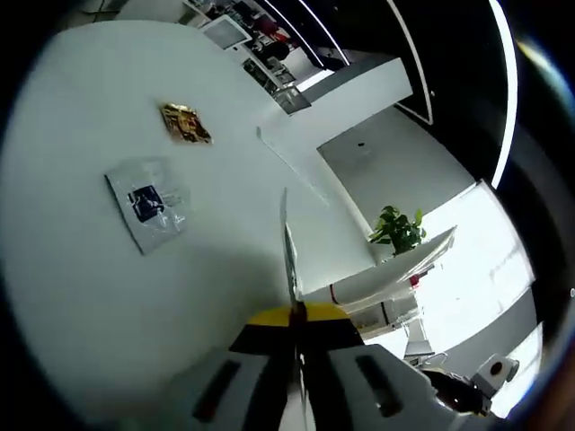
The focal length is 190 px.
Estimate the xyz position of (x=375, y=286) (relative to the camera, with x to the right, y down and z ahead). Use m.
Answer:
(0.089, 0.075, 0.176)

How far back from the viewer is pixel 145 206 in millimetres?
100

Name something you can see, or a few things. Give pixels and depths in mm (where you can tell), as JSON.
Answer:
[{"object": "blue label", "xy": [148, 205], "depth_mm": 102}, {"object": "counter", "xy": [81, 296]}]

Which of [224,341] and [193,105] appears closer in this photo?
[224,341]

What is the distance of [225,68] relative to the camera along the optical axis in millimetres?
413

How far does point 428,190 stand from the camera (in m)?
2.193

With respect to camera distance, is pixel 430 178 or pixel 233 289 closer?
pixel 233 289

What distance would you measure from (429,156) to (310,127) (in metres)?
1.995

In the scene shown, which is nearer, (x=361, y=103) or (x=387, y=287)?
(x=387, y=287)

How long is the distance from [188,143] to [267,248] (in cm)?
13.9

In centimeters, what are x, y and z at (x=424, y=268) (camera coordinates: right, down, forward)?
(15.2, 5.9, 17.1)

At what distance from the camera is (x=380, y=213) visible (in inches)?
98.99

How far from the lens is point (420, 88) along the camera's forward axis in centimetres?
210.0

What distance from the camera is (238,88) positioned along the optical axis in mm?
411

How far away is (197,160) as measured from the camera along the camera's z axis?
0.167 m

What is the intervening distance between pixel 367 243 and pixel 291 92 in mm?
1825

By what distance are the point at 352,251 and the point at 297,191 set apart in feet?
0.940

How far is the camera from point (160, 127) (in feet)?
0.448
